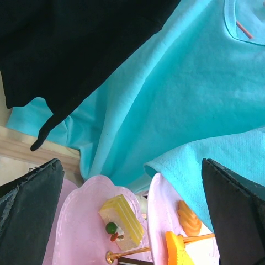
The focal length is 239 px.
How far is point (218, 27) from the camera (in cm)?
31.4
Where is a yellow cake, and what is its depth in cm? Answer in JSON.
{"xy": [122, 218], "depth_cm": 31.6}
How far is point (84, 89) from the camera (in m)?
0.24
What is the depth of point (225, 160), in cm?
23.5
